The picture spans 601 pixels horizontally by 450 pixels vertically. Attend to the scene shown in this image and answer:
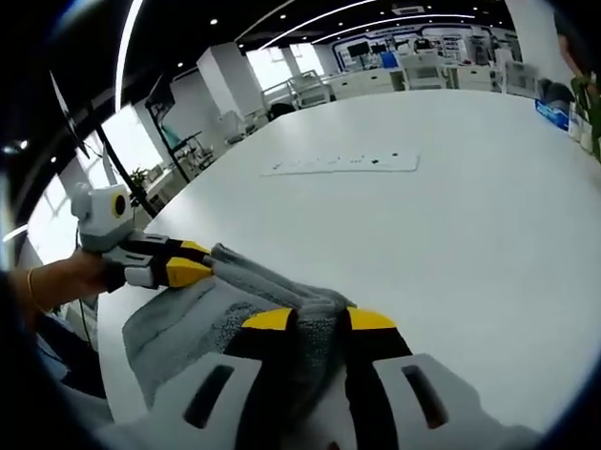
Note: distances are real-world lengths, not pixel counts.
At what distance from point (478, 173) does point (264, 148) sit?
1.709 feet

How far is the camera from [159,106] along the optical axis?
128.7 centimetres

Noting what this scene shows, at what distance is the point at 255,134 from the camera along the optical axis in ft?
2.654

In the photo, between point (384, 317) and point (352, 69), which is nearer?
point (384, 317)

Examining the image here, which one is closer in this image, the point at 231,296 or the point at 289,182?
the point at 231,296

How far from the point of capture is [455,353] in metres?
0.076

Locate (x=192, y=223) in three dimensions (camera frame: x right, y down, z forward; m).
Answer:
(-0.220, -0.002, 0.369)

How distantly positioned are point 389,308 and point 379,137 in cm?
30.2

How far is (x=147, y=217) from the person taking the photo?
163.9 centimetres

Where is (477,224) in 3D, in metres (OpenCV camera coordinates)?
(0.154, 0.001, 0.127)

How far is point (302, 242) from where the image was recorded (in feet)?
0.671

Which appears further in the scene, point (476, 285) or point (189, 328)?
point (189, 328)

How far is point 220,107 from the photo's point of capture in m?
3.749

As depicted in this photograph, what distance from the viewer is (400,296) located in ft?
0.406

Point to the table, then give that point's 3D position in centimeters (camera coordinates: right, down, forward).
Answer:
[455, 244], at (12.4, 1.7, 12.8)

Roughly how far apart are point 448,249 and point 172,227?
1.693 feet

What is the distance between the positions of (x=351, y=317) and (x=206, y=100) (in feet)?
18.135

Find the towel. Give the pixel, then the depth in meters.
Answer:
(202, 321), 0.152 meters

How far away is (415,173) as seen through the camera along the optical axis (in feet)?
0.688
